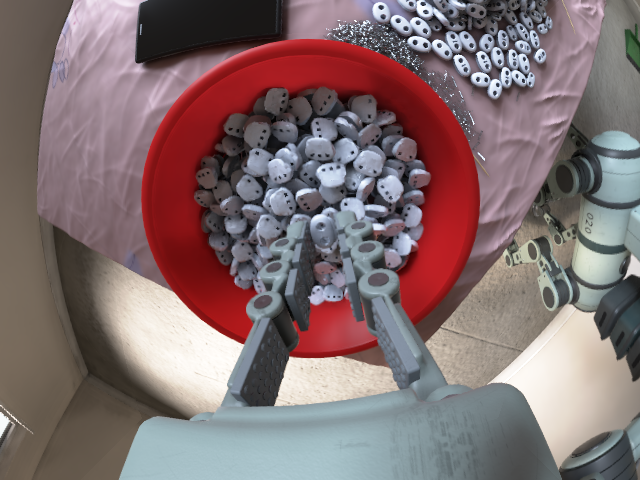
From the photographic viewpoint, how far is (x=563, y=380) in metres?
1.044

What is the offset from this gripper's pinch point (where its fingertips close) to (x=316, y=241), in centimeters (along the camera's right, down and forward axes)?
(-0.5, -0.3, 1.4)

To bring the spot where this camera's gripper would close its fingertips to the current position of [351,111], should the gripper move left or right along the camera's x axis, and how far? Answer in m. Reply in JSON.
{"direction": "right", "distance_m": 0.019}

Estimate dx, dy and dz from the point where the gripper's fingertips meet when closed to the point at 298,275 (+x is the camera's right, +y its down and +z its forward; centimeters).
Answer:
(-1.2, 1.2, -3.7)

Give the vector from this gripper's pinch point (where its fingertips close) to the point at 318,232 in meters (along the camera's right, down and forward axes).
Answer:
(-0.004, -0.008, 0.011)

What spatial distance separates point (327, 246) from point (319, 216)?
2.0 centimetres

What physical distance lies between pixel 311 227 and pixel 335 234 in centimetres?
1.6

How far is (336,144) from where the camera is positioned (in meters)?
0.177

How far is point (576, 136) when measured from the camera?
1.875 feet

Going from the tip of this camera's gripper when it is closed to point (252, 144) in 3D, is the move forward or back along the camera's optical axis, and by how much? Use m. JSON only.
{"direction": "forward", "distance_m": 0.023}

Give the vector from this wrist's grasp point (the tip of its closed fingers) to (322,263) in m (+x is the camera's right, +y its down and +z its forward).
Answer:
(-0.001, 0.017, 0.082)

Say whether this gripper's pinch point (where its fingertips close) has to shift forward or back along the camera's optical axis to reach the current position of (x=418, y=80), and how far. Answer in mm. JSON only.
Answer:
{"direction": "back", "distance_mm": 22}

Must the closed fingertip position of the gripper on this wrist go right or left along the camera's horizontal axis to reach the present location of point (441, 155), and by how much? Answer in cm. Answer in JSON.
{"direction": "right", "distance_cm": 8.2}

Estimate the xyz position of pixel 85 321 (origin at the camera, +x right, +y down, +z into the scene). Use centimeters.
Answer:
(-176.0, 61.2, 135.7)

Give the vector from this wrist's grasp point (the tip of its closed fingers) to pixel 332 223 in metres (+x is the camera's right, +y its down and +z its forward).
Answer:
(0.005, -0.014, 0.010)

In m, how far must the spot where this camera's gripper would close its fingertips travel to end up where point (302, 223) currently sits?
0.020

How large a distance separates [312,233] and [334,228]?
1.4 cm

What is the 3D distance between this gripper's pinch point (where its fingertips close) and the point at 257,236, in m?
0.081

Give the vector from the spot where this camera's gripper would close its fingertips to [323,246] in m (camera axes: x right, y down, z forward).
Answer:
(-0.001, 0.000, 0.015)

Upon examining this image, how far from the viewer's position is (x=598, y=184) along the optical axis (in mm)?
370
